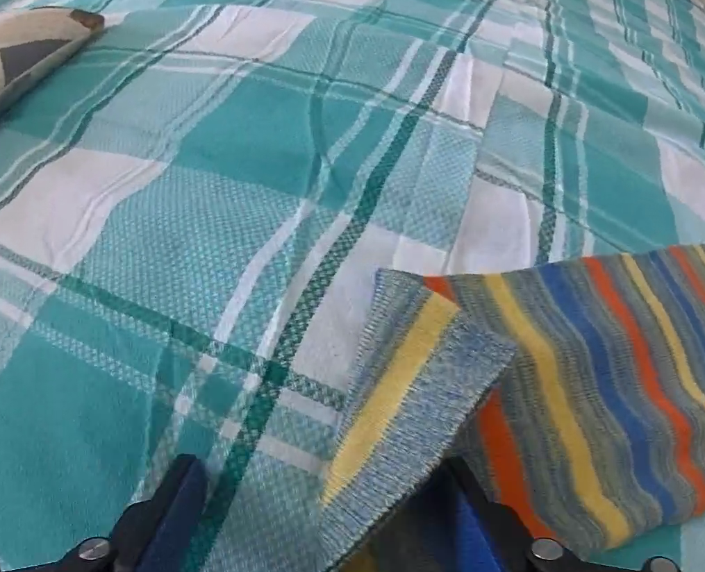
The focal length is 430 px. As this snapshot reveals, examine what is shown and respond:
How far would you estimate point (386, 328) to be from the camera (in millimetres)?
124

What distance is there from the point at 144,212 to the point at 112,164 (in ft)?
0.151

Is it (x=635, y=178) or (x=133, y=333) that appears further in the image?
(x=635, y=178)

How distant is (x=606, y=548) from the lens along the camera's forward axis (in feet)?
0.336

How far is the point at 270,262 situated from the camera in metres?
0.149

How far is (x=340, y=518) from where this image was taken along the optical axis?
9.3cm

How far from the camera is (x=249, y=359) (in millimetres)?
128

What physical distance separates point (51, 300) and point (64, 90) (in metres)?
0.186

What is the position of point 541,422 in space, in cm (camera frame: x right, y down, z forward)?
(6.3, 4.2, 12.5)

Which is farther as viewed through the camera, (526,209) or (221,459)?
(526,209)

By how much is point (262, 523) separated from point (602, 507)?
0.108 m

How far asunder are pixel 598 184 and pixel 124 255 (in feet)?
0.785

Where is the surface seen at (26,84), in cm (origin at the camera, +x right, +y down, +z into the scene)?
(-22.2, -15.6, 21.4)

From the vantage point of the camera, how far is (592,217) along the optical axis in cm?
19.2

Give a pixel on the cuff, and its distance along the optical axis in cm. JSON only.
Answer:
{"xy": [407, 406], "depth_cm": 10.8}

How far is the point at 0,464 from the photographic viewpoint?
0.312ft

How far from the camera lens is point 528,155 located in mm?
213
